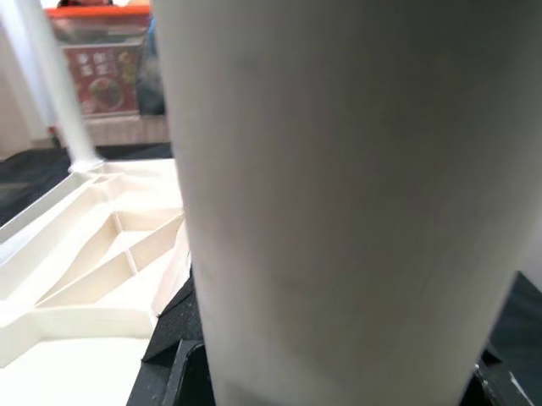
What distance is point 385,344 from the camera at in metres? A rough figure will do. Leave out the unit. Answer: 0.05
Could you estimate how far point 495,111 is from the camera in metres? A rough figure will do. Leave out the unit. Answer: 0.04
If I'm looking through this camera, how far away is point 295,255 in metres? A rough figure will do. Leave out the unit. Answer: 0.05
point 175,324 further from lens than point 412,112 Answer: yes
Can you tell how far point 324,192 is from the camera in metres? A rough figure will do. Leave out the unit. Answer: 0.04
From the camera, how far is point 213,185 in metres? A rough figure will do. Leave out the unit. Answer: 0.05
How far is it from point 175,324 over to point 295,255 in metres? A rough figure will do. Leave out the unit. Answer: 0.04
